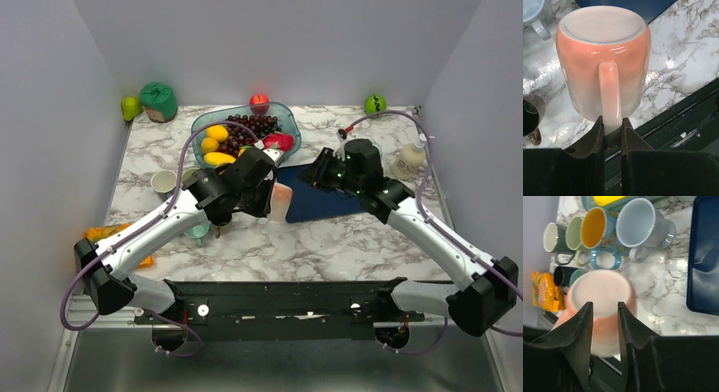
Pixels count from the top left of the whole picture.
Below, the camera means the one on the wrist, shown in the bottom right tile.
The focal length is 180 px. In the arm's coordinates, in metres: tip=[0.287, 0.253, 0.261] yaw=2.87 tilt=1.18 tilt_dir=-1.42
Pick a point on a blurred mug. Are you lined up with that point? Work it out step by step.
Blurred mug: at (600, 295)
Spot straight below the gripper: (705, 305)
Error right in the picture ~ -0.045 m
Error up in the picture ~ 0.012 m
Picture right, in the arm's axes = (cos(yaw), sin(yaw)) = (cos(2.87), sin(2.87)) = (-0.963, 0.268)
Picture up, in the arm's axes = (-sin(yaw), cos(yaw)) = (-0.268, -0.963)
Move = error right * picture right + error up * picture up = -0.045 * (-0.963, 0.268) + 0.012 * (-0.268, -0.963) = (0.040, -0.024) m
New position = tip + move = (0.287, 0.253) + (0.040, -0.024) = (0.327, 0.229) m
Length of the move = sqrt(0.040**2 + (-0.024)**2) = 0.047 m
Lined up (within 0.02 m)? 0.047 >= 0.02, so no
